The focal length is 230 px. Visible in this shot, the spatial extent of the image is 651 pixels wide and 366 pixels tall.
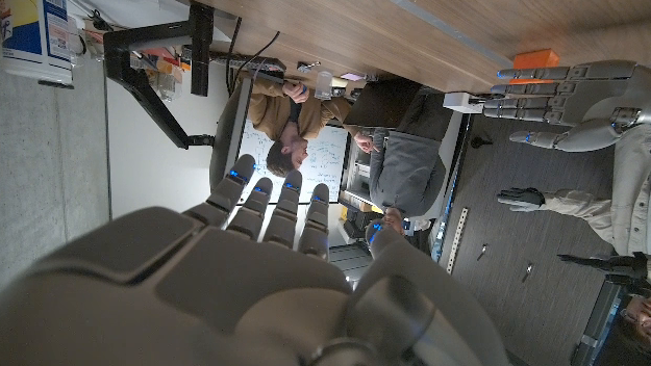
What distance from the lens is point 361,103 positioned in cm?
96.9

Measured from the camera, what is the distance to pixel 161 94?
1.243 metres

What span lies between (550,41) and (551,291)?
71.10 inches

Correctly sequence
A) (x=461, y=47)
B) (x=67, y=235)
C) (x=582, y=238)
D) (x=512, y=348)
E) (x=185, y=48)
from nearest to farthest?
(x=461, y=47) → (x=185, y=48) → (x=67, y=235) → (x=582, y=238) → (x=512, y=348)

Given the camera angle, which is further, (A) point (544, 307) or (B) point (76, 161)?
(A) point (544, 307)

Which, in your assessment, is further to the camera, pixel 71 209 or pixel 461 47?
pixel 71 209

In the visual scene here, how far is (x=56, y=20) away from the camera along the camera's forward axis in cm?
54.6

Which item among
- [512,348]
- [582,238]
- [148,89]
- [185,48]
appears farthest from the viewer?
[512,348]

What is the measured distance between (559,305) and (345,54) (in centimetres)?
199.3

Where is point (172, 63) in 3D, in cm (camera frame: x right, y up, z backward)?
(-85.3, 61.3, -127.8)

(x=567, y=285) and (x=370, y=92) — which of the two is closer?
(x=370, y=92)

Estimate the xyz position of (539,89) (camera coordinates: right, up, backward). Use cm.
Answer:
(38.4, 15.5, -42.5)

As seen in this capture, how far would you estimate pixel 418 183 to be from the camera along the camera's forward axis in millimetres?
1719

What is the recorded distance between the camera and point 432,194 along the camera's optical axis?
178.7cm

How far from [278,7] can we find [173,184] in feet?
6.392

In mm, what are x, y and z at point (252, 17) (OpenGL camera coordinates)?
(-150, 316, -477)

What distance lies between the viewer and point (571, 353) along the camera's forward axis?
1.439 metres

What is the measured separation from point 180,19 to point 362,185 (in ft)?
7.538

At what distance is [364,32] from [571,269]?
6.326 ft

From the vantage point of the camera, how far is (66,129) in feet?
3.674

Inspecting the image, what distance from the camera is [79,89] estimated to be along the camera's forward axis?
124.7 cm

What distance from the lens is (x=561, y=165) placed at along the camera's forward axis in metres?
1.541

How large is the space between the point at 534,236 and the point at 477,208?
1.362 ft
